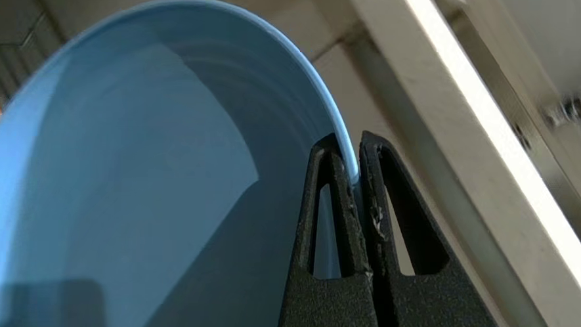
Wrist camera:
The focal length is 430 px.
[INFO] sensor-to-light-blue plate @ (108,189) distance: 21 centimetres
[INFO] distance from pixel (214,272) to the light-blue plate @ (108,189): 7 centimetres
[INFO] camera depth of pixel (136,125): 20 centimetres
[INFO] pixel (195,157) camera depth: 19 centimetres
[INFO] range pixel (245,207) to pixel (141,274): 6 centimetres
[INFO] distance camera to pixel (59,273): 20 centimetres
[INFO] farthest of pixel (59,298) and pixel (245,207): pixel (59,298)
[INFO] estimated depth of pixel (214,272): 17 centimetres
